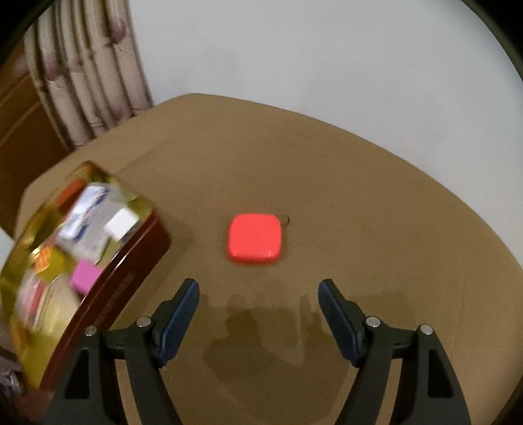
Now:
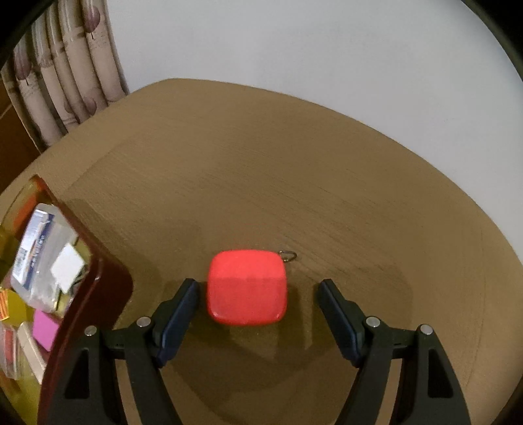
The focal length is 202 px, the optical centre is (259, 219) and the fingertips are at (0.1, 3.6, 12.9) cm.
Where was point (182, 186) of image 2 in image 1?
[209, 176]
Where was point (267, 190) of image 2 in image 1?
[275, 180]
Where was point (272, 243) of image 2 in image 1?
[276, 214]
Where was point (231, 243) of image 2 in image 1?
[245, 210]
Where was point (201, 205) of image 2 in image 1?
[226, 188]
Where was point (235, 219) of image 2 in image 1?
[251, 197]
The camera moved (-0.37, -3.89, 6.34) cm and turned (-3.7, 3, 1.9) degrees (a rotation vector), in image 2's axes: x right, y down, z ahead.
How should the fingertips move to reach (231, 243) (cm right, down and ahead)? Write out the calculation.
In image 1: (245, 210)
Lens distortion: small
Corrected for the turn = (245, 210) rotated by (3.7, -3, -1.9) degrees = (234, 197)
Disparity in y = 197 − 243 = -46 px
Pixels from centre = 197 − 219 = -22 px
Depth = (focal length × move down − pixels from centre × move ahead) ÷ disparity = (202 × (-3.89) − (-22) × 6.34) ÷ (-46) = (-785.78 − (-139.48)) ÷ (-46) = -646.3 ÷ (-46) = 14.0 cm
Right of the camera = (x − centre x) × depth ÷ focal length = (231 − 259) × 14.0 ÷ 202 = -1.9 cm
Down from the camera = (y − centre y) × depth ÷ focal length = (243 − 219) × 14.0 ÷ 202 = 1.7 cm
Offset = (right, down, depth) − fingertips = (-1.9, 1.7, 14.0) − (0.1, 3.6, 12.9) = (-2.0, -1.9, 1.1) cm
Between the fingers? no
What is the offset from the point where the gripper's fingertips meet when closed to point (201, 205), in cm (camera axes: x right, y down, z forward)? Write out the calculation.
In image 1: (226, 188)
Lens distortion: small
Corrected for the turn = (226, 188) rotated by (3.7, -3, -1.9) degrees = (213, 175)
Disparity in y = 175 − 205 = -30 px
Pixels from centre = 175 − 219 = -44 px
Depth = (focal length × move down − pixels from centre × move ahead) ÷ disparity = (202 × (-3.89) − (-44) × 6.34) ÷ (-30) = (-785.78 − (-278.96)) ÷ (-30) = -506.82 ÷ (-30) = 16.9 cm
Right of the camera ≈ -5.0 cm
Down from the camera ≈ -1.2 cm
Offset = (right, down, depth) − fingertips = (-5.0, -1.2, 16.9) − (0.1, 3.6, 12.9) = (-5.1, -4.8, 4.0) cm
Between the fingers? no
